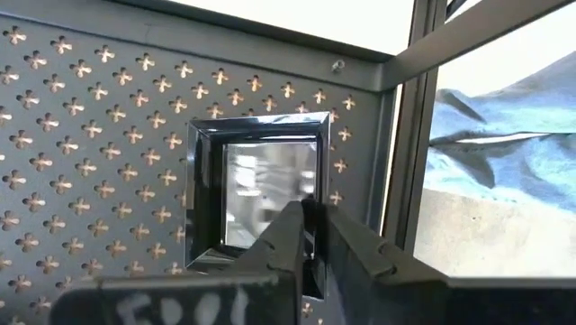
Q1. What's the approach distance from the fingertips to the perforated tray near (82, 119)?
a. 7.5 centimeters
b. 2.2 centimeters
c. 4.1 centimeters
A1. b

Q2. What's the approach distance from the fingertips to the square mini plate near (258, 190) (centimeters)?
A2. 1.4 centimeters

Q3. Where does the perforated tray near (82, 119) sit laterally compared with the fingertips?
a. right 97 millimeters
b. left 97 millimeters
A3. b

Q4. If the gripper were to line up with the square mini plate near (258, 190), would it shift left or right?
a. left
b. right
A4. a

